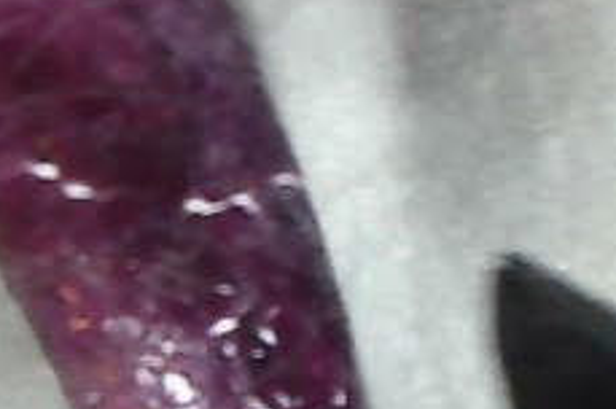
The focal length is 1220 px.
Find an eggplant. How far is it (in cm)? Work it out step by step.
Position in the image: (68, 57)
Opposite edges: (22, 308), (299, 177)
Size in the image = sqrt((299 - 22)**2 + (308 - 177)**2) = 306 px
Real size ~ 3.5 cm
Distance = focal length * real size / size in the image = 1220 * 3.5 / 306 = 14.0 cm
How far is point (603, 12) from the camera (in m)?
0.172
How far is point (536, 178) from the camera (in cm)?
17.2
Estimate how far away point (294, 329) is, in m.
0.135
